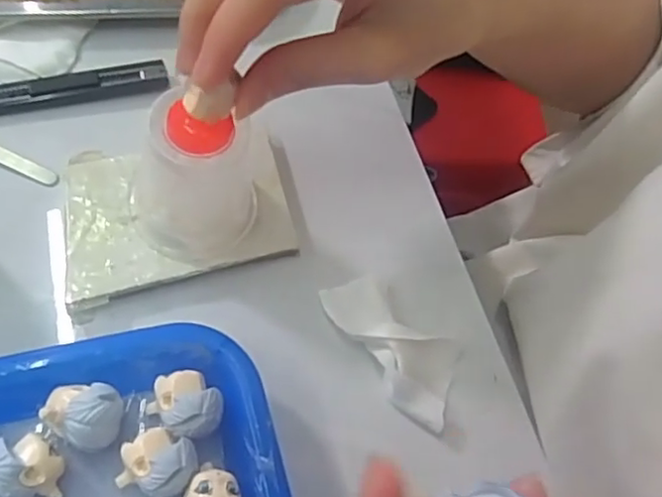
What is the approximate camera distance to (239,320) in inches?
10.82

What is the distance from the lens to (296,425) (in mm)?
261

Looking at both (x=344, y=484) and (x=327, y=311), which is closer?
(x=344, y=484)

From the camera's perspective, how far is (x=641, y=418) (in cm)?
23.7

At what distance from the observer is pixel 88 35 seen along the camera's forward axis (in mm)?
322

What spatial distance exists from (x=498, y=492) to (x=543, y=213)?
0.710ft

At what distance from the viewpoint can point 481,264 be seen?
14.61 inches

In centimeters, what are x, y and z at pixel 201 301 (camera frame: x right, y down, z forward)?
(-6.0, 2.4, 27.4)

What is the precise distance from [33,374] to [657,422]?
0.715 feet

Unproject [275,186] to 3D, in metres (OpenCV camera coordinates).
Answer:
(-0.029, -0.030, 0.304)

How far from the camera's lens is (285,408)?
26.3 cm

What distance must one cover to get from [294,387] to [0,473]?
4.77 inches

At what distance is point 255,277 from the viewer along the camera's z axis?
0.28m

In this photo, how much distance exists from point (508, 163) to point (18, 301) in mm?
556

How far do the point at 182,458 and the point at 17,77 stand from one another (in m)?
0.21

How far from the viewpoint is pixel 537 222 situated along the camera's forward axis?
369 mm

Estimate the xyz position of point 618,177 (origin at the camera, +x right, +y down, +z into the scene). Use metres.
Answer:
(0.131, -0.034, 0.327)

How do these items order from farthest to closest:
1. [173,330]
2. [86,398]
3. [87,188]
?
[87,188]
[173,330]
[86,398]

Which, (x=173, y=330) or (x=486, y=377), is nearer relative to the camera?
(x=173, y=330)

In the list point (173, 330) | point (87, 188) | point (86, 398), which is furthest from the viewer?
point (87, 188)

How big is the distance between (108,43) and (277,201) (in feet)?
0.44

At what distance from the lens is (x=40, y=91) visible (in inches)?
11.53

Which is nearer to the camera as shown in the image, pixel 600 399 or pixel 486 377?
pixel 600 399
